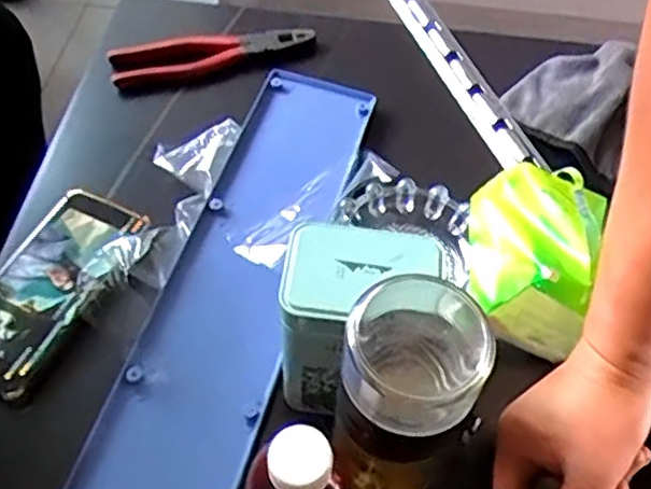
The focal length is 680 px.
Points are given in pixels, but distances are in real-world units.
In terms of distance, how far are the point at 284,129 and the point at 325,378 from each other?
27.3 centimetres

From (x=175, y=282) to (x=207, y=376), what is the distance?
7.2 cm

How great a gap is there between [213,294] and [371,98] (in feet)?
0.844

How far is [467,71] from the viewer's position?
2.181 feet

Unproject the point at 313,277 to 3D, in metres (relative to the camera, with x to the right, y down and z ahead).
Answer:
(-0.006, 0.018, 0.373)

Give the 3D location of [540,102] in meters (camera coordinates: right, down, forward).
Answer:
(0.201, -0.132, 0.635)

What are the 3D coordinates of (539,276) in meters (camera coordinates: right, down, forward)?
(0.139, 0.021, 0.439)

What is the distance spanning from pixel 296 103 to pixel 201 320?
9.56 inches

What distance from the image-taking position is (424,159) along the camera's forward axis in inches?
26.65

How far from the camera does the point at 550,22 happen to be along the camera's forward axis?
110.4 cm

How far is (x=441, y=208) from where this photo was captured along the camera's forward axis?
1.858 ft

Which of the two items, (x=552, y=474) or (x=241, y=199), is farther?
(x=241, y=199)

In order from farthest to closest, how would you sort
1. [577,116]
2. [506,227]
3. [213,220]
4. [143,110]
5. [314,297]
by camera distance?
[143,110]
[577,116]
[213,220]
[506,227]
[314,297]

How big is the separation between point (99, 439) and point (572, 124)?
0.467 meters

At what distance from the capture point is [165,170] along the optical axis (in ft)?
1.976

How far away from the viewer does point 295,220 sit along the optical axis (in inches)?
21.39

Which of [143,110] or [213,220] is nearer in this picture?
[213,220]

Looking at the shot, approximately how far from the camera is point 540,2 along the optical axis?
1082mm

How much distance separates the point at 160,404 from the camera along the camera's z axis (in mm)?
475

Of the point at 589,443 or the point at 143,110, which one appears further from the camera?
the point at 143,110

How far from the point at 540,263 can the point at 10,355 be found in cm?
37.5

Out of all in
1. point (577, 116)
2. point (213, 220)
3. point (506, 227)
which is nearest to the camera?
point (506, 227)

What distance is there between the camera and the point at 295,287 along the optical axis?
369 millimetres
